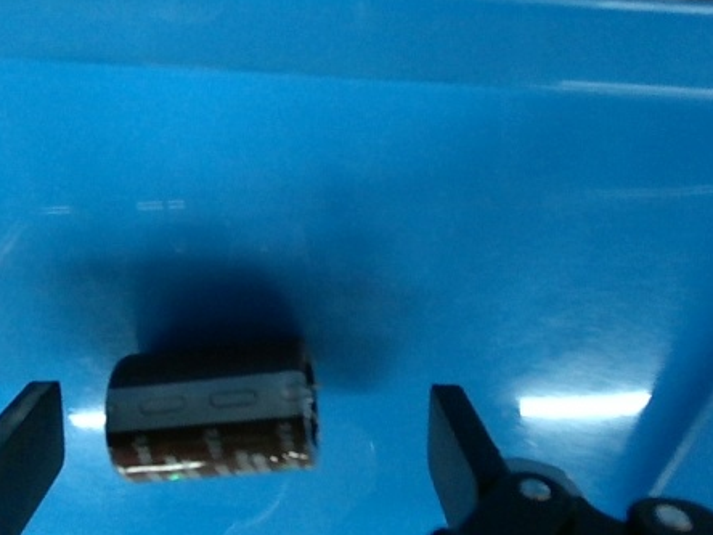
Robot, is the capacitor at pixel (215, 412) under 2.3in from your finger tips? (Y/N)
Y
